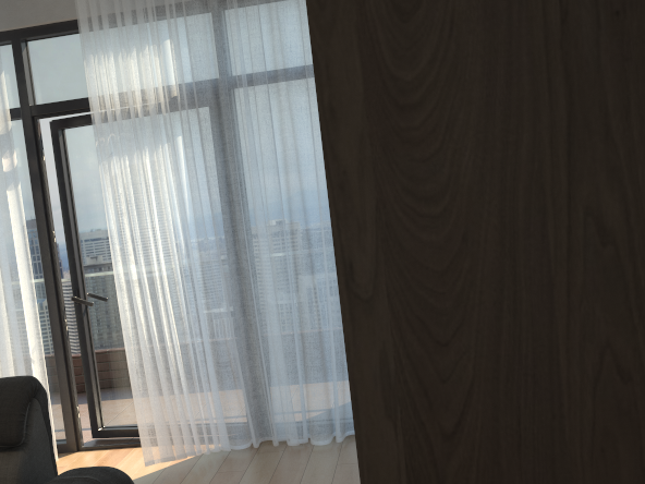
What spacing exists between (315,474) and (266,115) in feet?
6.18

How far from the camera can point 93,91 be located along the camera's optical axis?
17.0 feet

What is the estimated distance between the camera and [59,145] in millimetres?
5707

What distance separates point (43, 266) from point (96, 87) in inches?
44.2

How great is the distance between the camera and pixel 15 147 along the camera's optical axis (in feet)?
18.4

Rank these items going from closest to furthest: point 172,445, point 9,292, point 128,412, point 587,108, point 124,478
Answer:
point 587,108 → point 124,478 → point 172,445 → point 9,292 → point 128,412

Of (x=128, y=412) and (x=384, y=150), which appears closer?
(x=384, y=150)

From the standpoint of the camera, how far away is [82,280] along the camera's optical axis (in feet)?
19.0

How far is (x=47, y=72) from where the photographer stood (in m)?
5.54

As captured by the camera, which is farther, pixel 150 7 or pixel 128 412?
pixel 128 412

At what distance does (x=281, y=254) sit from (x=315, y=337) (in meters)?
0.48

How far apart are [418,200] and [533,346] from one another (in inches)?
5.8

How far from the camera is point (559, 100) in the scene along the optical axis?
769mm

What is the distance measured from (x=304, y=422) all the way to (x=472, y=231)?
181 inches

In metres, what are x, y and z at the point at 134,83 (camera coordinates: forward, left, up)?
(5.17, 1.01, 0.85)

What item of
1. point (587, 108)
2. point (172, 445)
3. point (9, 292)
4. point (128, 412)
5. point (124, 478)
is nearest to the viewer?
point (587, 108)

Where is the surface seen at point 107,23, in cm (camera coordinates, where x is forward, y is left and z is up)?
(516, 116, 118)

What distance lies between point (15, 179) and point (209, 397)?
5.36ft

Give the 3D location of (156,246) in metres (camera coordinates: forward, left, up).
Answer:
(5.15, 0.89, -0.03)

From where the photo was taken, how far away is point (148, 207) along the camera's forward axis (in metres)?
5.15

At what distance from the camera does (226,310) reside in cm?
532

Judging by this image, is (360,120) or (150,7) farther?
(150,7)

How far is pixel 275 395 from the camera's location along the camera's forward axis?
5.33 meters
